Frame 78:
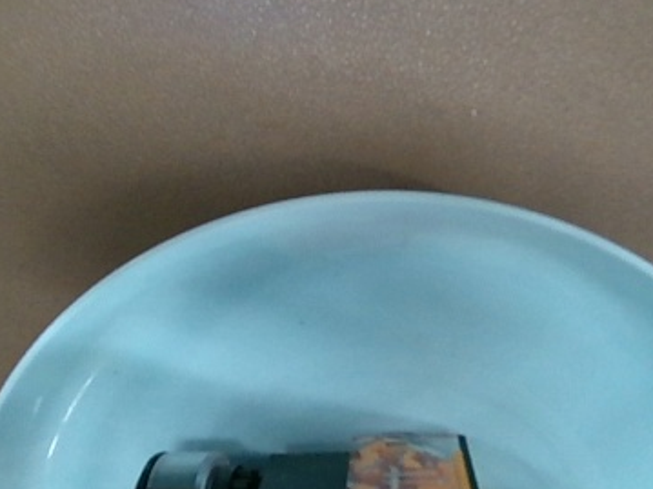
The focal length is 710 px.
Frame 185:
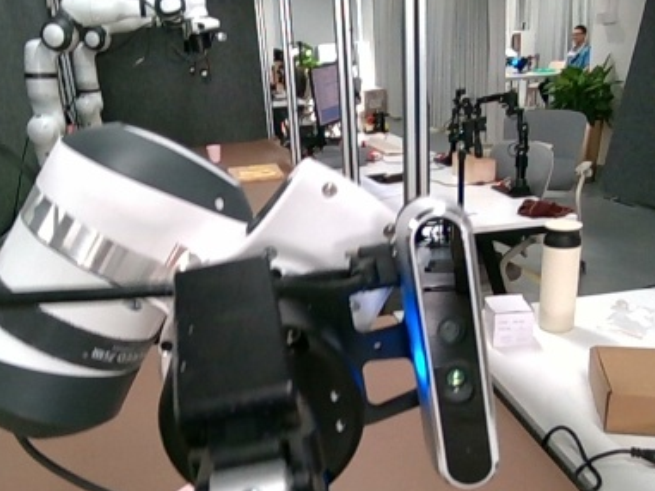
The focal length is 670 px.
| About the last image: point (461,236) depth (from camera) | 26.8 cm |
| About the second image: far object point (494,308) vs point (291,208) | point (494,308) |
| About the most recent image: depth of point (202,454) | 19.9 cm |
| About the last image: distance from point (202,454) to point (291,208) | 13.5 cm |
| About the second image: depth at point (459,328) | 26.1 cm |
